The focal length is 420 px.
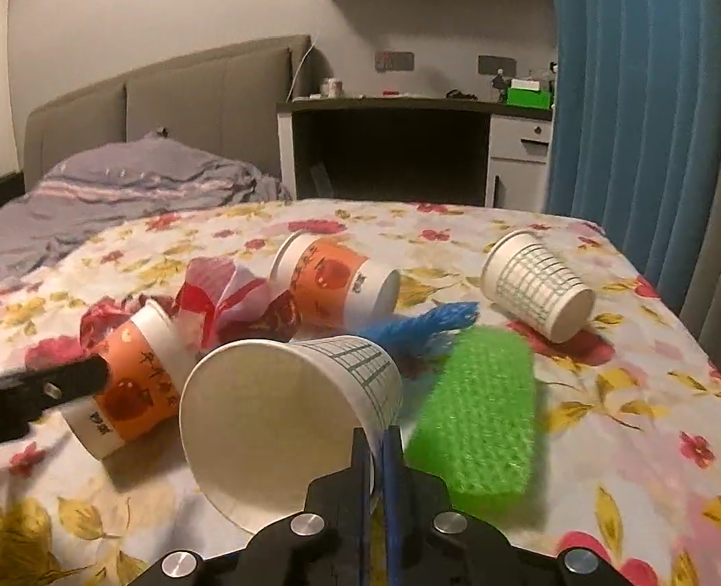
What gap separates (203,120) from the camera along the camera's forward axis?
1.65 m

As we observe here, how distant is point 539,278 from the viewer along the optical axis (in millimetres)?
294

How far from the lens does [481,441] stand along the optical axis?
0.610ft

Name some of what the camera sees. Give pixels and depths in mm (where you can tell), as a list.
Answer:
- table (682, 508): 155 mm
- green foam net (476, 420)
- white grid-patterned paper cup (283, 413): 154 mm

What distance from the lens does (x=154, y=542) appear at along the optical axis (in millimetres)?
158

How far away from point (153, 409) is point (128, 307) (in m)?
0.12

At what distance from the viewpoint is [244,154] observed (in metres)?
1.65

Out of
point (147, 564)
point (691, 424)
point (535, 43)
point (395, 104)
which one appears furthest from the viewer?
point (535, 43)

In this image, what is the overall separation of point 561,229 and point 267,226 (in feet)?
1.36

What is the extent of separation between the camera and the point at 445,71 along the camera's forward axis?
170.1 centimetres

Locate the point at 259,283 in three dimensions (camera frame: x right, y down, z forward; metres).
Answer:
(-0.063, -0.007, 0.258)

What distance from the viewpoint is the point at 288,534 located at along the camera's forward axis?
0.236ft

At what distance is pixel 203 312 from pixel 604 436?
0.25 meters

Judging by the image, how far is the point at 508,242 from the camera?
12.63 inches

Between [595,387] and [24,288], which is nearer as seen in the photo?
[595,387]

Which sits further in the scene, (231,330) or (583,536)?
(231,330)

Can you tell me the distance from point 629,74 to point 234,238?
2.700 feet

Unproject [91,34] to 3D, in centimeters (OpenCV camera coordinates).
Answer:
(-156.6, -157.5, 174.0)
